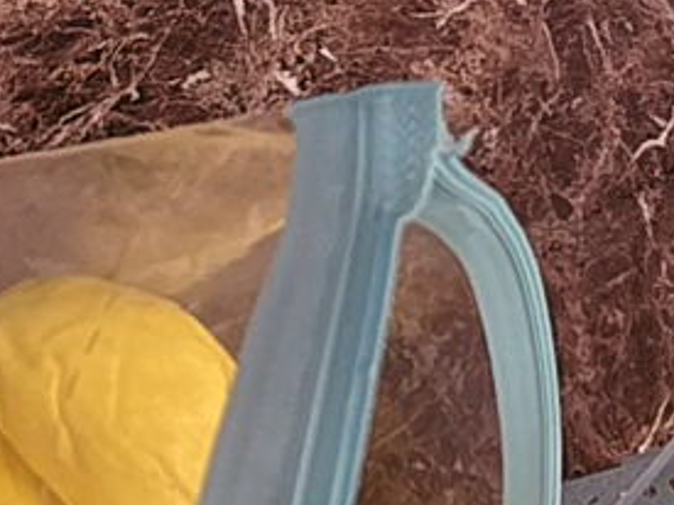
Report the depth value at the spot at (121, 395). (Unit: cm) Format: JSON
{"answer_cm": 15.9}

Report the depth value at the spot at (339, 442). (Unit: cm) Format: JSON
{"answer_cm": 8.1}

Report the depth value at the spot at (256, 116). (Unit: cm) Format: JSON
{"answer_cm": 36.3}

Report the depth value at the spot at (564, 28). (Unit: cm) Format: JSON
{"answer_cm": 51.6}

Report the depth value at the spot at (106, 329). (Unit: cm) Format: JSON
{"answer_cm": 16.4}

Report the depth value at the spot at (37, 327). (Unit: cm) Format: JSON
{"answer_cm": 16.0}

